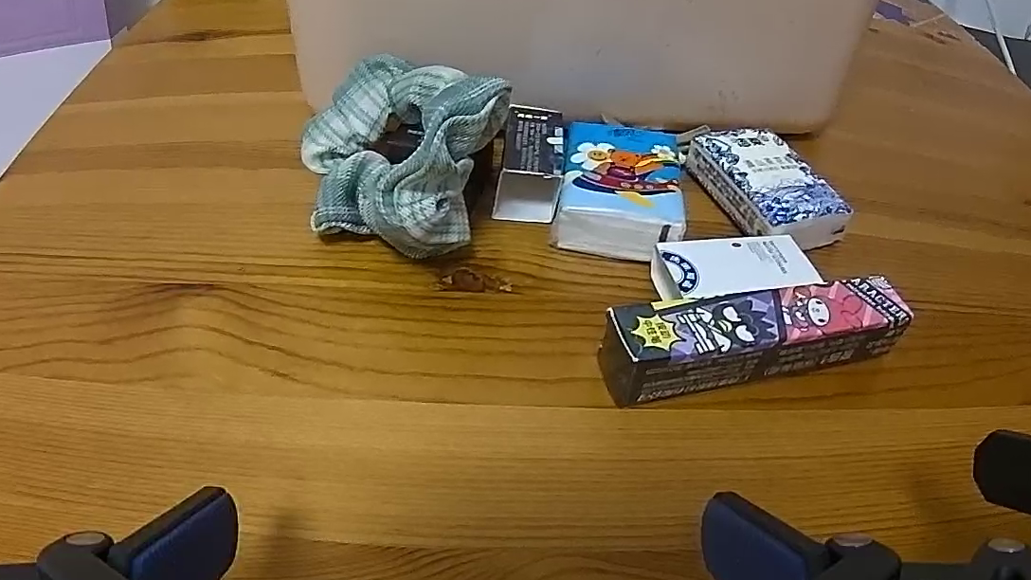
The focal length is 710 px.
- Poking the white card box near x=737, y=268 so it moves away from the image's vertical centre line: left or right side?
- Left
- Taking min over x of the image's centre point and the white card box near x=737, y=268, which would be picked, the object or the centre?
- The centre
